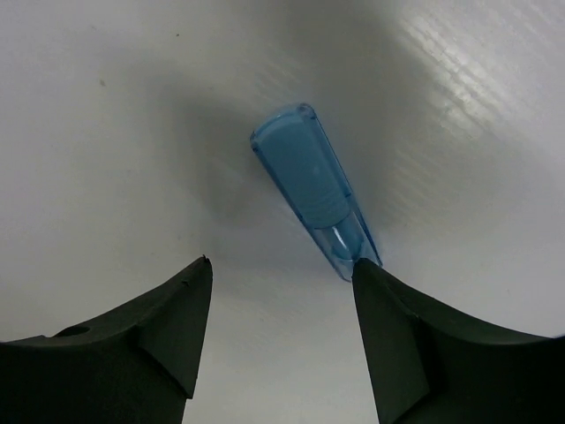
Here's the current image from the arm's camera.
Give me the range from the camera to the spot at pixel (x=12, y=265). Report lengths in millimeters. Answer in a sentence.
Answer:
In camera coordinates, the spot at pixel (x=12, y=265) has a depth of 201mm.
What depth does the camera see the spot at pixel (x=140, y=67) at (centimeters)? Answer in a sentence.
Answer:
In camera coordinates, the spot at pixel (x=140, y=67) has a depth of 13.4cm.
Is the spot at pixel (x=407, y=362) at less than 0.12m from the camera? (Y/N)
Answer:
Y
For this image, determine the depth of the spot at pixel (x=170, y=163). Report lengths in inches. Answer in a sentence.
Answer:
The distance between the lens and the spot at pixel (x=170, y=163) is 6.0in.
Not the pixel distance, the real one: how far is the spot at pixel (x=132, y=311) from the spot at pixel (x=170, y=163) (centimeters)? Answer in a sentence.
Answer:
The direct distance between the spot at pixel (x=132, y=311) and the spot at pixel (x=170, y=163) works out to 8.0cm.
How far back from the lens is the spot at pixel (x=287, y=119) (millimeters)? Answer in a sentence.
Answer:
The range from the camera to the spot at pixel (x=287, y=119) is 125mm.
